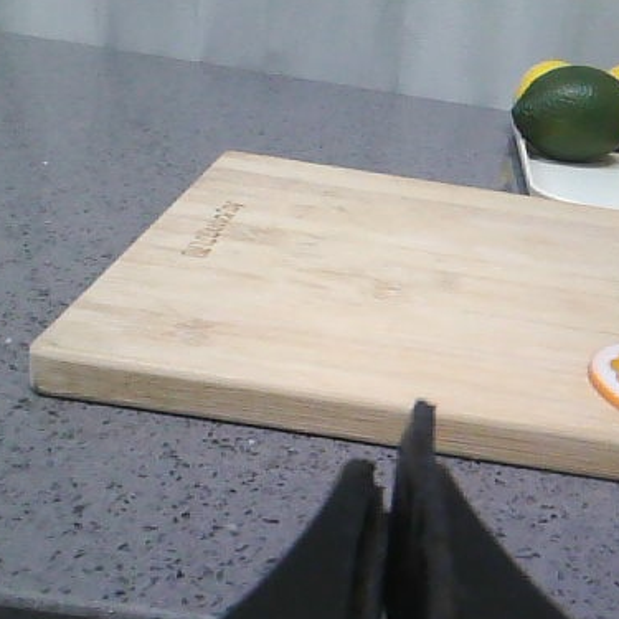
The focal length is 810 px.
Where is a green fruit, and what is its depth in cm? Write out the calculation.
Pixel: (575, 109)
Opposite edges: (539, 150), (613, 75)
Span in pixels = sqrt((613 - 539)**2 + (150 - 75)**2) = 105 px
True span ~ 7.2 cm
Distance from the camera = focal length * true span / span in pixels = 810 * 7.2 / 105 = 55.5 cm
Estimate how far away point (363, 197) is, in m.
0.42
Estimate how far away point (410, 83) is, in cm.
76.0
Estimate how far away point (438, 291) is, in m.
0.33
